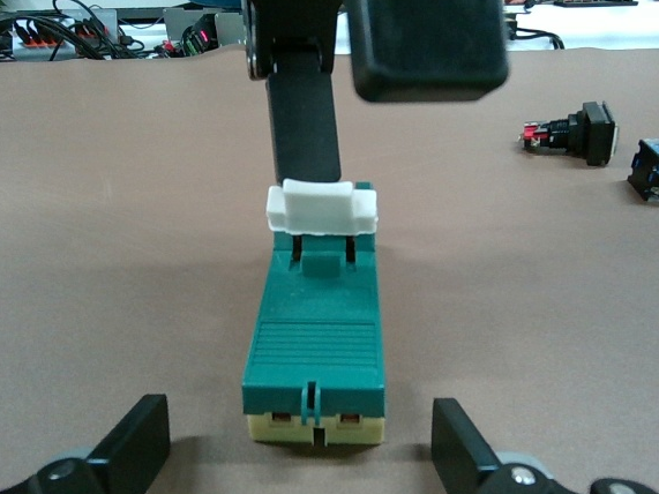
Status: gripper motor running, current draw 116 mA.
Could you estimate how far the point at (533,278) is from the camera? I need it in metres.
0.217 m
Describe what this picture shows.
A green plastic device with a white clip and a cream end lies on a brown surface between dark gripper fingers, with small electrical parts and wires in the background.
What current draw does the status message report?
The reported current draw is 116 mA.
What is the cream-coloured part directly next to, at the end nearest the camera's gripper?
the green plastic body
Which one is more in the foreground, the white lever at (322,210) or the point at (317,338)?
The point at (317,338)
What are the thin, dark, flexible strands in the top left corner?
wires
